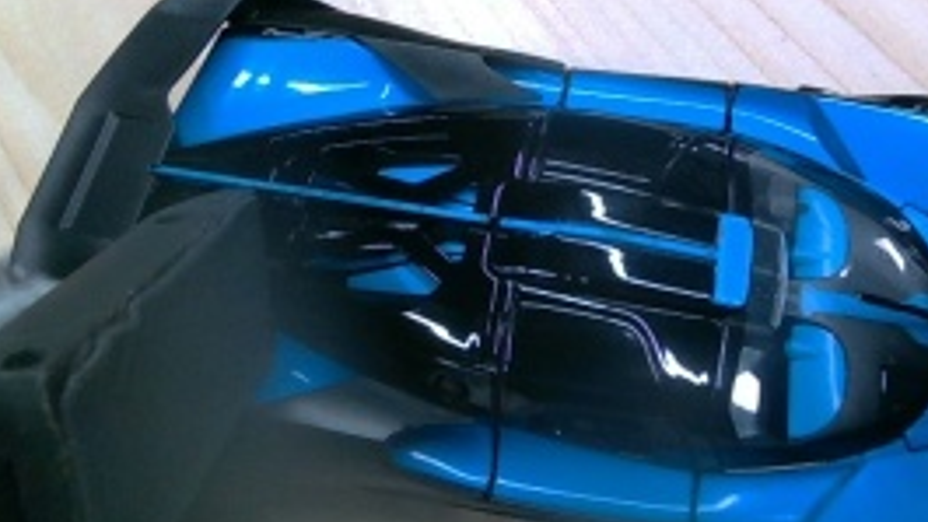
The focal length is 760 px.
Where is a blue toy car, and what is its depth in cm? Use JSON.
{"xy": [639, 264], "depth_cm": 9.1}
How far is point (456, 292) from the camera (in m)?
0.09
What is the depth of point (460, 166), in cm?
10.0
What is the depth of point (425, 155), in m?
0.10
